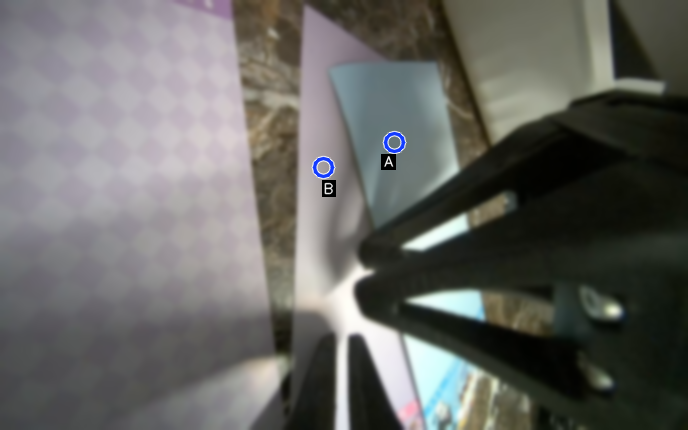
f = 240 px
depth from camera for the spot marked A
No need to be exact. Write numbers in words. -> One hundred twenty-nine millimetres.
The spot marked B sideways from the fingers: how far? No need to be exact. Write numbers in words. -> Six millimetres left.
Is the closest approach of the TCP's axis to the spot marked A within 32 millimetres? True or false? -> False.
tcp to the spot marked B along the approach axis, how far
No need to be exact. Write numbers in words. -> Thirty-four millimetres.
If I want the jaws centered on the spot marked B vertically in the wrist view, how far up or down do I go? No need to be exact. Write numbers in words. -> Fifty-seven millimetres up.
